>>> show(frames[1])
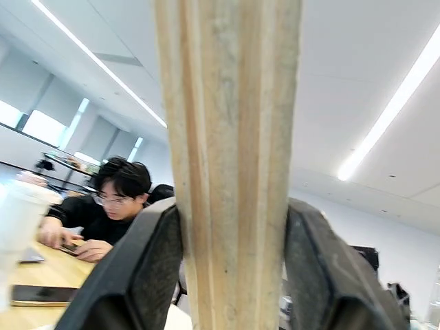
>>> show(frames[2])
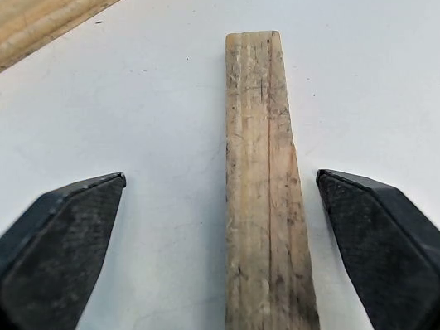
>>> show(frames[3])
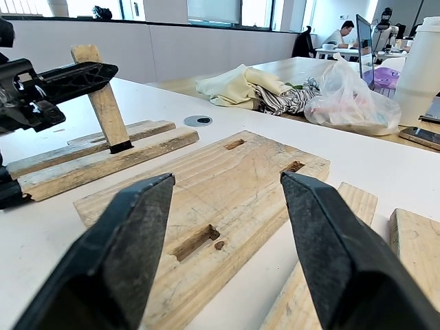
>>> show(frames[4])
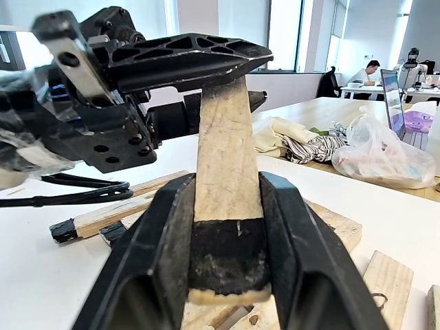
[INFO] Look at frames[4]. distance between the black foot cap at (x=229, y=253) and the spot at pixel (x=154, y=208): 3.2 cm.
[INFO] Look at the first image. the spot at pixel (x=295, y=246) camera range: 7.3 cm.
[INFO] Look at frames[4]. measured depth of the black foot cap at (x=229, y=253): 7.8 cm.
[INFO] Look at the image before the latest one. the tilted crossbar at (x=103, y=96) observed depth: 24.7 cm.
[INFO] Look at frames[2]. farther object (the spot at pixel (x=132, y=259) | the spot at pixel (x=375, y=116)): The spot at pixel (x=375, y=116).
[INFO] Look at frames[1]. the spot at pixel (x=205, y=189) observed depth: 7.4 cm.
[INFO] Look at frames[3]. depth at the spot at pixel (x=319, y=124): 45.3 cm.
